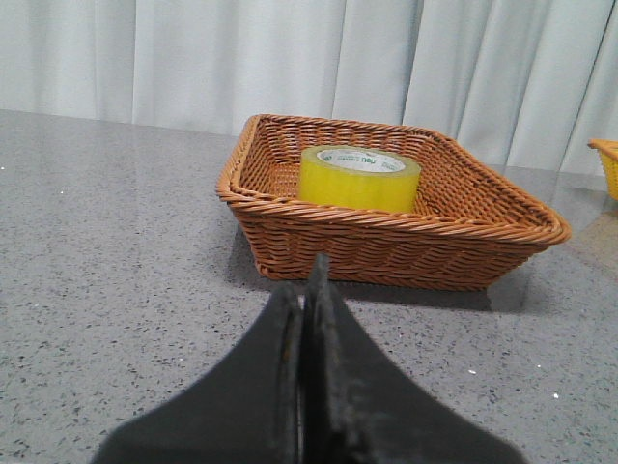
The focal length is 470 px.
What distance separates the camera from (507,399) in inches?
9.85

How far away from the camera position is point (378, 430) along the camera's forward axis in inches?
2.37

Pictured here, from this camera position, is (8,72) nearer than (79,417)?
No

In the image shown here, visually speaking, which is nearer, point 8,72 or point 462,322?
point 462,322

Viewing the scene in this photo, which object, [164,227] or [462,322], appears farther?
[164,227]

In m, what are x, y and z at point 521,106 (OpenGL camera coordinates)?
(0.349, 0.171, -0.785)

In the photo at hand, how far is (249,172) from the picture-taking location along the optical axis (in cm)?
41.1

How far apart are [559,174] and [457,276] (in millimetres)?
554

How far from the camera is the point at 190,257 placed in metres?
0.36

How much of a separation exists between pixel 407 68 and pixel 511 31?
16.6 cm

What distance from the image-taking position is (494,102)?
779mm

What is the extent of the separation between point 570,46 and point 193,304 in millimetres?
725

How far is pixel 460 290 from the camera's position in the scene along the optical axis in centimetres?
35.4

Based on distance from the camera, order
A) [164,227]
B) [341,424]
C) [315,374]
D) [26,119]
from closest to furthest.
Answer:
[341,424] < [315,374] < [164,227] < [26,119]

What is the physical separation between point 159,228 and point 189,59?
1.366 ft

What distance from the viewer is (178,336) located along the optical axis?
268mm

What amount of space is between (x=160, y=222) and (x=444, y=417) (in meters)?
0.38

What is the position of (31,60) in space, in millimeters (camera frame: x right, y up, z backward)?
(-427, 230, -732)

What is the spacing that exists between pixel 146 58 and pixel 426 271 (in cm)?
58.5

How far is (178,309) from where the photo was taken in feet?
0.96

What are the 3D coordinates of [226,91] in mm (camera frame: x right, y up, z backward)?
(-133, 189, -755)

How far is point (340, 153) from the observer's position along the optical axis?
0.47 meters

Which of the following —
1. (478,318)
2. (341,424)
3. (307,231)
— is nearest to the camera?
(341,424)
